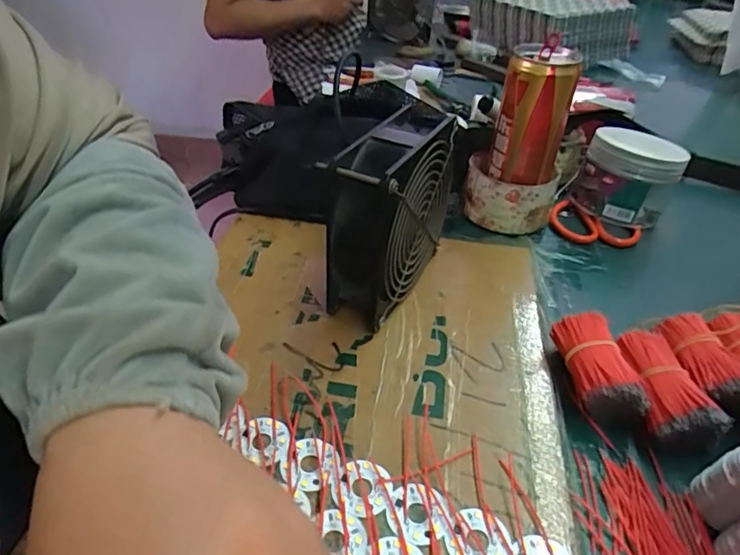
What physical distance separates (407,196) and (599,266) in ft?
0.722

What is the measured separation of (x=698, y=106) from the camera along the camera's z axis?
37.97 inches

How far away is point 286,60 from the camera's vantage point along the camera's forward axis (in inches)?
49.83

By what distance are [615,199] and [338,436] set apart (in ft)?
1.122

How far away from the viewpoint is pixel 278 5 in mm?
1186

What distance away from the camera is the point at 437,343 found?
36.0 cm

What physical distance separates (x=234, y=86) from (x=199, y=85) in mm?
82

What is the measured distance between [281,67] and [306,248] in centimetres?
98.4

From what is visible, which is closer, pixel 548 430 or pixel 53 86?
pixel 53 86

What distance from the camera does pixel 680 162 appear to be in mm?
456

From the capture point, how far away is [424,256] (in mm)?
397

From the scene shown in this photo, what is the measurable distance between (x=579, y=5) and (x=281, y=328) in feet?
2.789

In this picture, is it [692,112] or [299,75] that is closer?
[692,112]

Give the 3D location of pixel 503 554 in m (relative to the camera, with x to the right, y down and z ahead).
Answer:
(0.063, 0.130, 0.246)

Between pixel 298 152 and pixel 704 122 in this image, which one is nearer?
pixel 298 152

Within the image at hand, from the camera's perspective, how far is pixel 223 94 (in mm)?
1238

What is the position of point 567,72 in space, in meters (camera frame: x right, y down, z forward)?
(0.154, -0.160, 0.408)

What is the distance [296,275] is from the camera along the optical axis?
410 millimetres

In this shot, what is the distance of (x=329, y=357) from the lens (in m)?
0.345

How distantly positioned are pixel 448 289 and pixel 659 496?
192mm

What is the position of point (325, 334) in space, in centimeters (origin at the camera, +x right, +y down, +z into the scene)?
(-3.1, 4.0, 36.1)

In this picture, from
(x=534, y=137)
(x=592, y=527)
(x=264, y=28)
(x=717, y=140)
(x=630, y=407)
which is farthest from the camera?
(x=264, y=28)

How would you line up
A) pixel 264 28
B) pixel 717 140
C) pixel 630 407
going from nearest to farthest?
pixel 630 407
pixel 717 140
pixel 264 28
